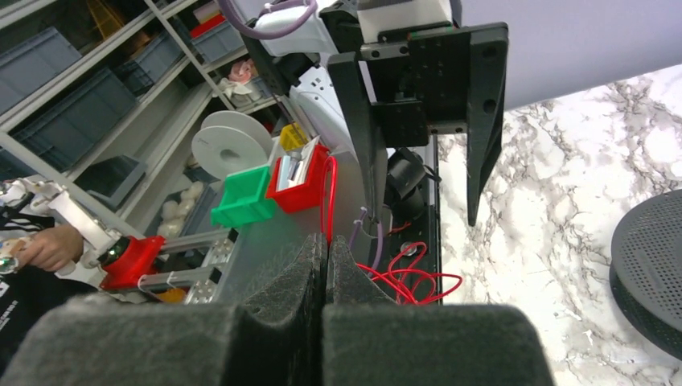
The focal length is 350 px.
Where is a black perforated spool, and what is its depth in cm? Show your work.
Position in the image: (647, 235)
Opposite edges: (646, 201), (646, 336)
Apparent size = 336 − 201 = 135 px
Real size ≈ 15.9 cm
Distance = focal length × real size ÷ apparent size = 350 × 15.9 ÷ 135 = 41.2 cm
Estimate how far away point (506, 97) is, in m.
0.772
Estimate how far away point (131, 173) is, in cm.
186.3
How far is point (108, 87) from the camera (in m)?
1.845
